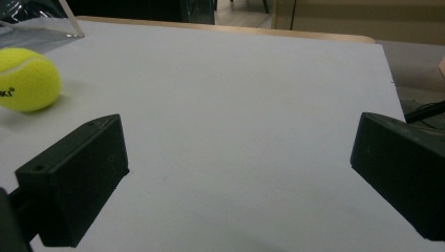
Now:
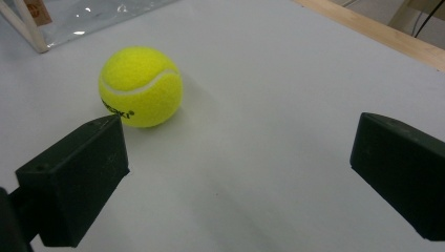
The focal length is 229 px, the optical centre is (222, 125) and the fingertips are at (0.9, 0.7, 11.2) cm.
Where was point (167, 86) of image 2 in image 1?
[39, 66]
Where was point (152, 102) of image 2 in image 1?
[27, 78]
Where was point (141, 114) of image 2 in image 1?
[20, 90]
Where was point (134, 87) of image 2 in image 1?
[8, 68]
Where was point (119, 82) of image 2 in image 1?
out of view
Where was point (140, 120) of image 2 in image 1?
[19, 98]
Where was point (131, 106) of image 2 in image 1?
[10, 83]
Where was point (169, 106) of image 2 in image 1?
[46, 82]
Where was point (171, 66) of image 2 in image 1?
[41, 57]
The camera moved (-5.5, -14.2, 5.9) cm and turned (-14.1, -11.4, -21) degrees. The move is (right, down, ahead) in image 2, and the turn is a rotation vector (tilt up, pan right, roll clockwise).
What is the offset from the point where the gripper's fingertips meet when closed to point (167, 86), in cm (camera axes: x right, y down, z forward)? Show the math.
Match in image 1: (39, 66)
Lens distortion: small
Corrected for the turn = (39, 66) rotated by (14.1, 11.4, 21) degrees = (128, -44)
Shift in y = -44 - 86 = -130 px
Pixels from centre = -44 - 125 = -169 px
Depth = (focal length * move down - pixels from centre * move ahead) / shift = (229 * (-14.2) - (-169) * 5.9) / (-130) = (-3251.8 - (-997.1)) / (-130) = -2254.7 / (-130) = 17.3 cm
Right of the camera = (x - centre x) * depth / focal length = (167 - 222) * 17.3 / 229 = -4.2 cm
Down from the camera = (y - centre y) * depth / focal length = (86 - 125) * 17.3 / 229 = -2.9 cm
From the fingertips = (right, down, depth) - fingertips = (-4.2, -2.9, 17.3) - (0.9, 0.7, 11.2) = (-5.1, -3.6, 6.1) cm
If I closed now, would that point be between the fingertips? no
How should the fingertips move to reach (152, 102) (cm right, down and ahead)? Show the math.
Match in image 1: (27, 78)
Lens distortion: small
Corrected for the turn = (27, 78) rotated by (14.1, 11.4, 21) degrees = (115, -34)
Shift in y = -34 - 102 = -136 px
Pixels from centre = -34 - 125 = -159 px
Depth = (focal length * move down - pixels from centre * move ahead) / shift = (229 * (-14.2) - (-159) * 5.9) / (-136) = (-3251.8 - (-938.1)) / (-136) = -2313.7 / (-136) = 17.0 cm
Right of the camera = (x - centre x) * depth / focal length = (152 - 222) * 17.0 / 229 = -5.2 cm
Down from the camera = (y - centre y) * depth / focal length = (102 - 125) * 17.0 / 229 = -1.7 cm
From the fingertips = (right, down, depth) - fingertips = (-5.2, -1.7, 17.0) - (0.9, 0.7, 11.2) = (-6.1, -2.4, 5.8) cm
If I closed now, would that point be between the fingertips? no
